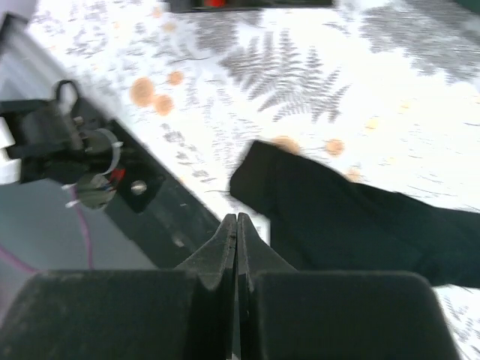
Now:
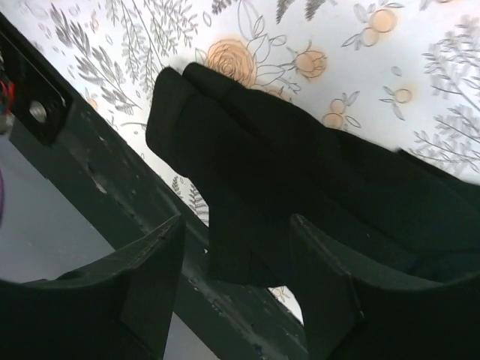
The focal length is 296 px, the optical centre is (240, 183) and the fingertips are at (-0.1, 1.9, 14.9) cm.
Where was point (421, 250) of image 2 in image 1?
[425, 250]
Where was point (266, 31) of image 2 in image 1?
[305, 130]
